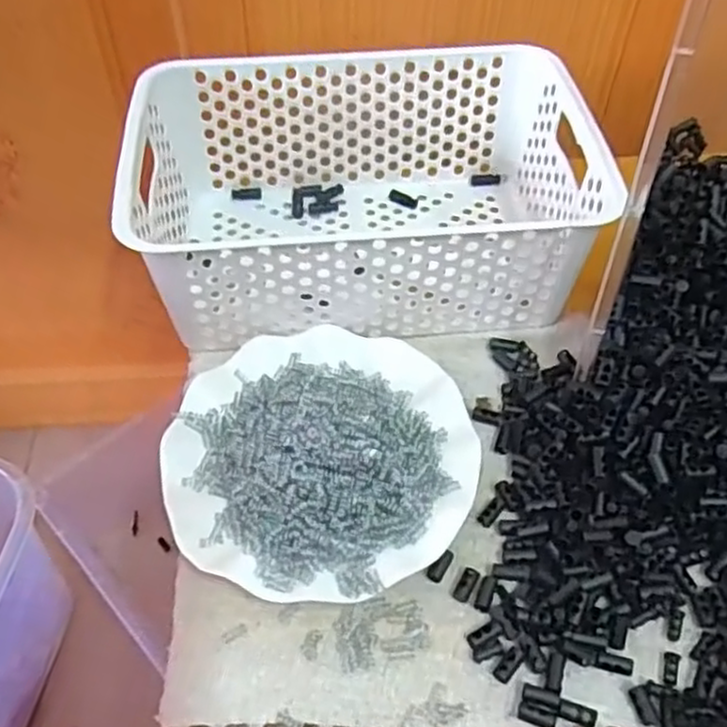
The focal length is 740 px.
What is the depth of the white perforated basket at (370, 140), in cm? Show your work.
Edge pixels: (110, 211), (626, 185)
True size ≈ 37.6 cm
Size in pixels = √((626 − 110)² + (211 − 185)²) = 517 px
Distance = focal length × true size / size in pixels = 740 × 37.6 / 517 = 53.8 cm
